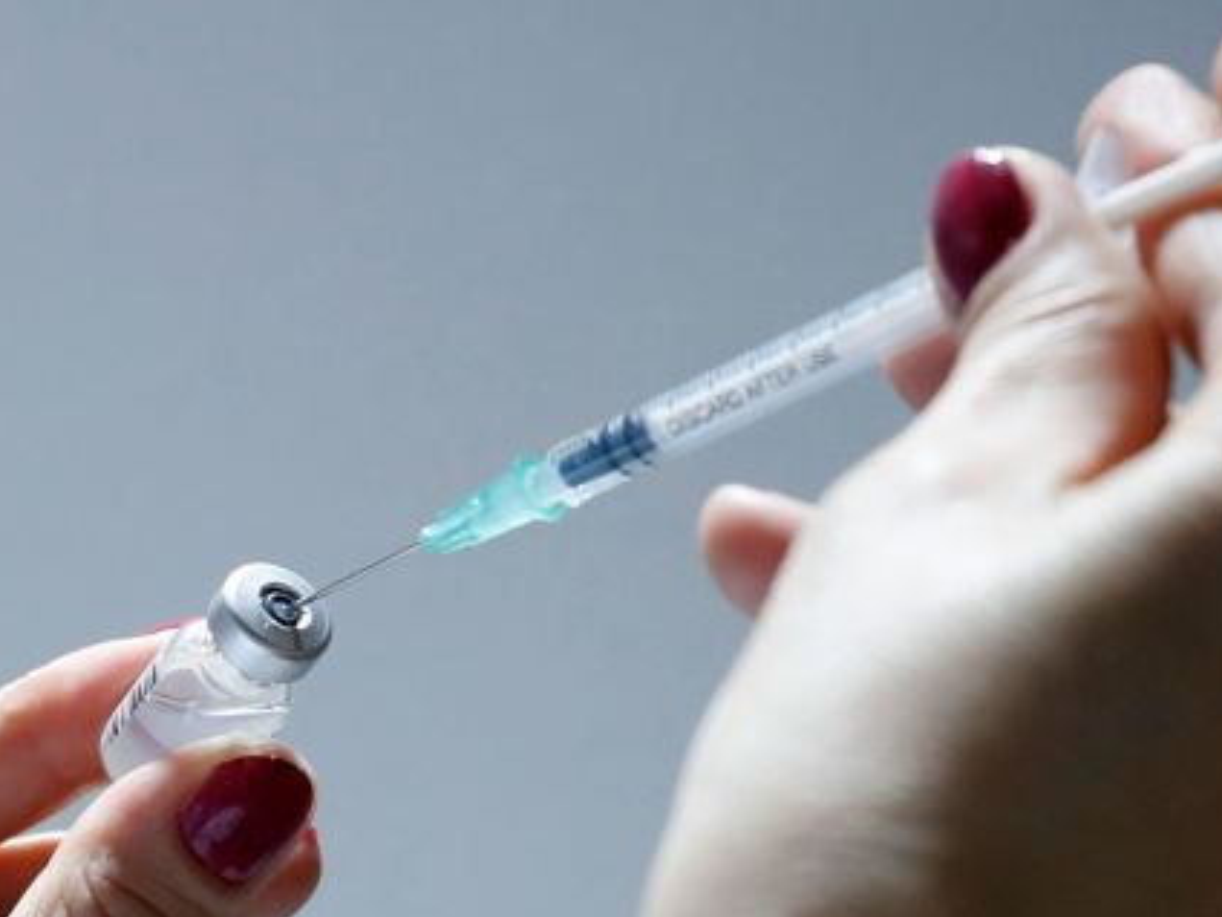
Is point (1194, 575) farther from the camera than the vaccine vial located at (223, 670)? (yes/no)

no

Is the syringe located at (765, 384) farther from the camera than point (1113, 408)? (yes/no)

yes

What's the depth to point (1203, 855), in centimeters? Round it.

roughly 29 centimeters

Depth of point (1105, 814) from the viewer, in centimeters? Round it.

roughly 29 centimeters

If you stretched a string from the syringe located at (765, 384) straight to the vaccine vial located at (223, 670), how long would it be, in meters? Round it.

roughly 0.07 meters

